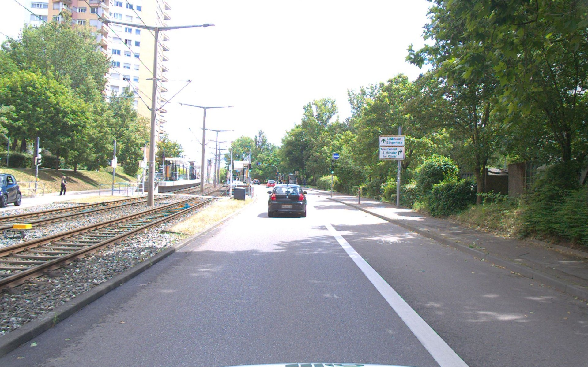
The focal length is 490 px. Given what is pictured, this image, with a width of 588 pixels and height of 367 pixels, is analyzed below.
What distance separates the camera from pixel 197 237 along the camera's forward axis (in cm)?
1311

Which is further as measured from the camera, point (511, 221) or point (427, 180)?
point (427, 180)

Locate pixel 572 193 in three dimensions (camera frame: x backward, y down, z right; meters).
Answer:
(-11.67, 0.29, 6.47)

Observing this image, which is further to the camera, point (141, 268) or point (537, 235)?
point (537, 235)

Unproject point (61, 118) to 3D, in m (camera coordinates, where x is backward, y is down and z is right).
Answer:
(-44.28, -5.30, -21.28)

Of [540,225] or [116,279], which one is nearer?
[116,279]

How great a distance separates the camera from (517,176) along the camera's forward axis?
1679 cm

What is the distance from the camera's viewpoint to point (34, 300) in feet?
20.4

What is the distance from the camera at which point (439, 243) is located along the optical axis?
12.9m

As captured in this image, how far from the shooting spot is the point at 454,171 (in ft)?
74.2

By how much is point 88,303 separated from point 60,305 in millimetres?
330

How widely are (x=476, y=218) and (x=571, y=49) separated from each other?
23.1 ft

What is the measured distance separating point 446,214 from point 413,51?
12069 millimetres

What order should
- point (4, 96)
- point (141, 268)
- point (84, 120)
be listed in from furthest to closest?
point (84, 120) > point (4, 96) > point (141, 268)

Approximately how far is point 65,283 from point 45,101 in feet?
136

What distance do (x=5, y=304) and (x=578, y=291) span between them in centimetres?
774

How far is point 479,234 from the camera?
46.2 feet

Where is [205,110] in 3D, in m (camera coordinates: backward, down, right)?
(-58.49, -7.92, -11.07)

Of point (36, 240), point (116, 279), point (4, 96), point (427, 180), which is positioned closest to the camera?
point (116, 279)

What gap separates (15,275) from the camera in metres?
8.16

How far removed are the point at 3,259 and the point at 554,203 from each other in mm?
12381

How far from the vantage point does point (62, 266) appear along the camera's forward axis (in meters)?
8.85

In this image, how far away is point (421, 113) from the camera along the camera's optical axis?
60.7ft
